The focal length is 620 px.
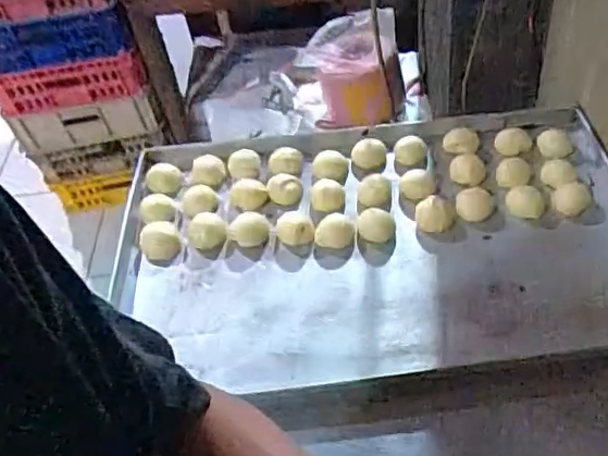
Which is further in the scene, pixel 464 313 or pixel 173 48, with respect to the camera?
pixel 173 48

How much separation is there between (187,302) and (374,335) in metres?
0.265

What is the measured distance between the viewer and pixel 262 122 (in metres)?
1.399

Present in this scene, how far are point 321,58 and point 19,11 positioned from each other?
89.1cm

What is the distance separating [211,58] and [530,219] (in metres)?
1.779

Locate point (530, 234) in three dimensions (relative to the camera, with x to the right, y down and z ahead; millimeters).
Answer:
(320, 9, 840)

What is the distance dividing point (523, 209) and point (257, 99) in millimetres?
946

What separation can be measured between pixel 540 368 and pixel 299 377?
0.924 feet

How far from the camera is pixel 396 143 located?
976 millimetres

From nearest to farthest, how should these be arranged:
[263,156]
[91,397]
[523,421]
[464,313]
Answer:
1. [91,397]
2. [523,421]
3. [464,313]
4. [263,156]

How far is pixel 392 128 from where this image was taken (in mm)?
992

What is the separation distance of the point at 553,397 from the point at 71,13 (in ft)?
5.162

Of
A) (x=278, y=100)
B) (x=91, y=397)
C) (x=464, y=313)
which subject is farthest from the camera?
(x=278, y=100)

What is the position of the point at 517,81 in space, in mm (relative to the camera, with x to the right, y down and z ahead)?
(536, -370, 1507)

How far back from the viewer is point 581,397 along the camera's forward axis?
0.670m

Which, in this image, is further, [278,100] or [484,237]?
[278,100]

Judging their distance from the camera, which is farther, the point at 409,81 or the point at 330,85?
the point at 409,81

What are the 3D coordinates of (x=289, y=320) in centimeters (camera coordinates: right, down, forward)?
(-1.6, 11.8, 79.2)

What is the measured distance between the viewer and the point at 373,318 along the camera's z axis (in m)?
0.777

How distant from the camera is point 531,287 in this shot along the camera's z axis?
77.9cm

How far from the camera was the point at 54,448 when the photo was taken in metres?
0.281

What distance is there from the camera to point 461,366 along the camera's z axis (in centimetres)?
68.7

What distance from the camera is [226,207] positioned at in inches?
37.70
